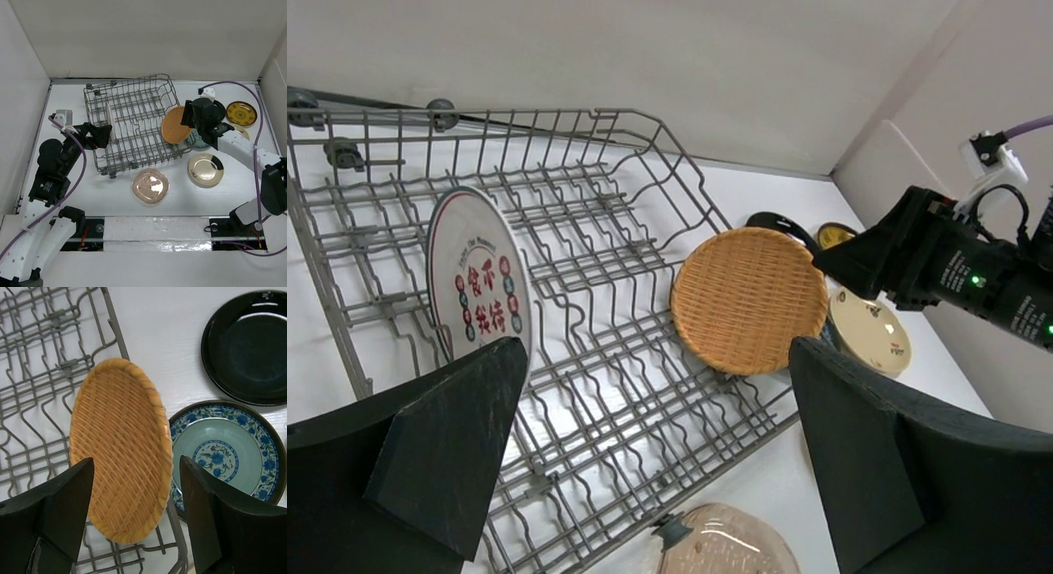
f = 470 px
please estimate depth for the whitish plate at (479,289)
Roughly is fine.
36 cm
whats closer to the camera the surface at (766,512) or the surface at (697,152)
The surface at (766,512)
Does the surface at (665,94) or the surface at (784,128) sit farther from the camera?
The surface at (784,128)
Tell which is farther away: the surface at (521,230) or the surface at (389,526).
The surface at (521,230)
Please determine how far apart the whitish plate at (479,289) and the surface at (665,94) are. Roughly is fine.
47 cm
